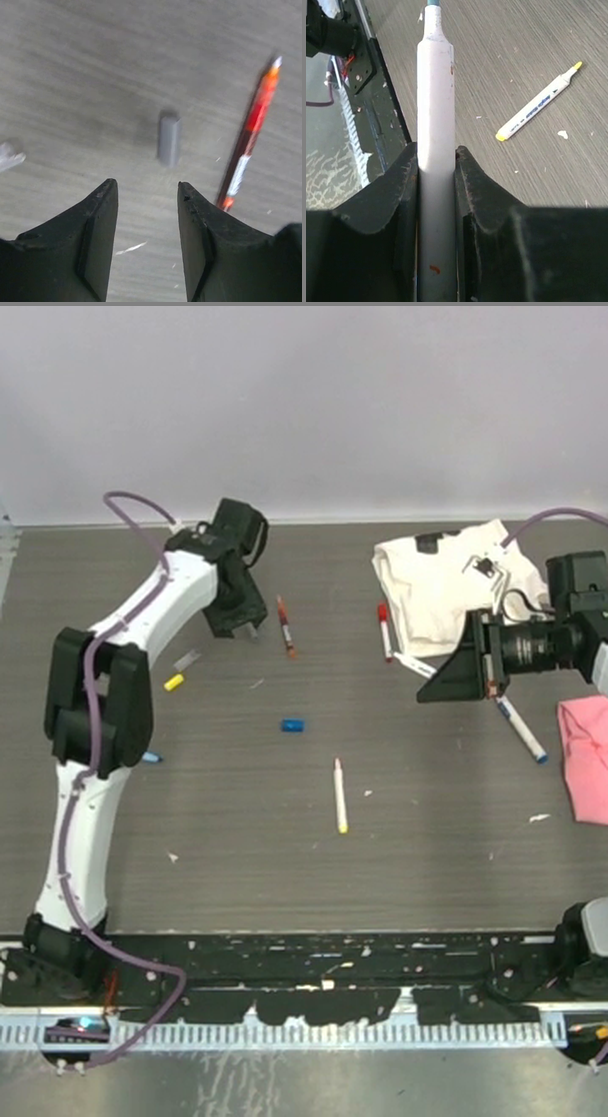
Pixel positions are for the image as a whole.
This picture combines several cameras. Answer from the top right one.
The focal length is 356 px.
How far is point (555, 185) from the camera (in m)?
0.326
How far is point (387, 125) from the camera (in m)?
0.536
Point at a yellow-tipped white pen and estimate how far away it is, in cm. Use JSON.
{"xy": [537, 103], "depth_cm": 34.4}
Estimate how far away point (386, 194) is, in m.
0.092
